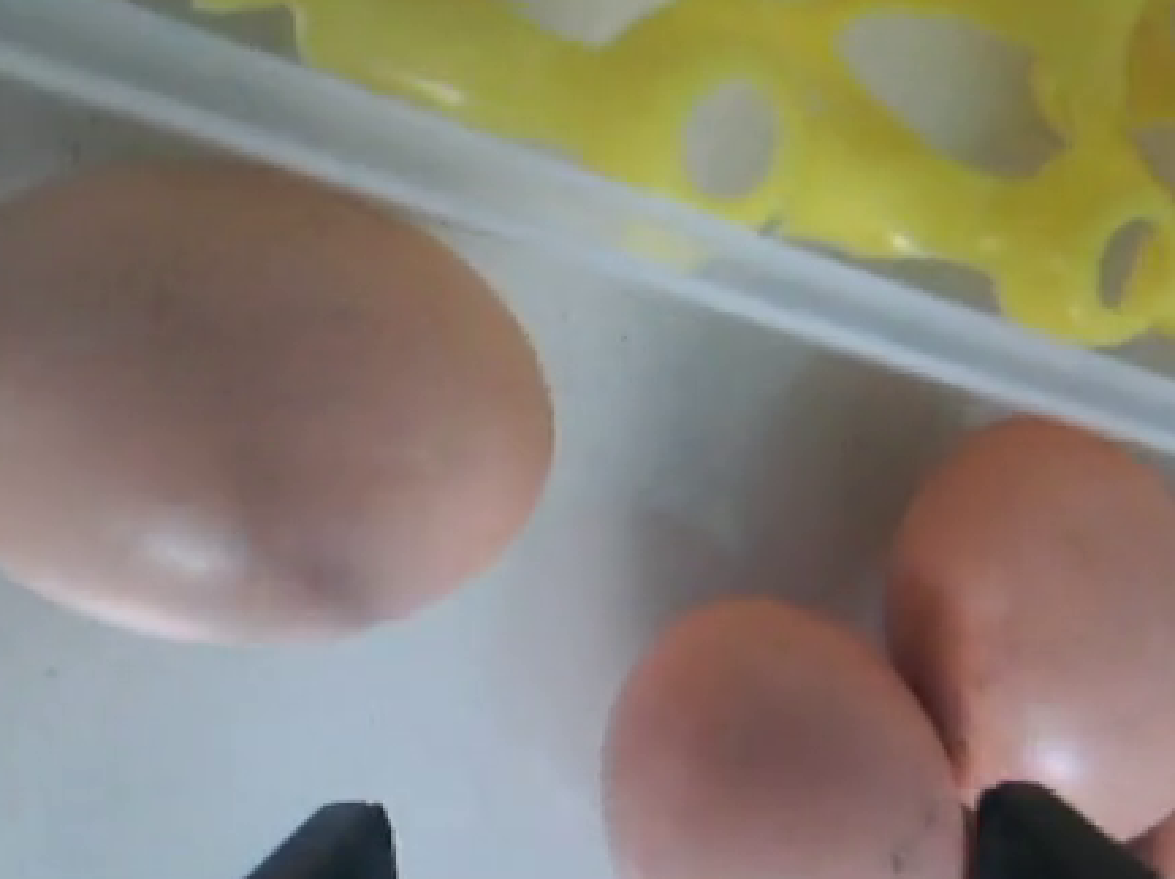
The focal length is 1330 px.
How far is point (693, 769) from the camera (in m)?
0.145
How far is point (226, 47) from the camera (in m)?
0.137
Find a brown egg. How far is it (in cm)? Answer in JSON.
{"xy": [202, 394], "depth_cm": 10.7}
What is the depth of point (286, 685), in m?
0.162
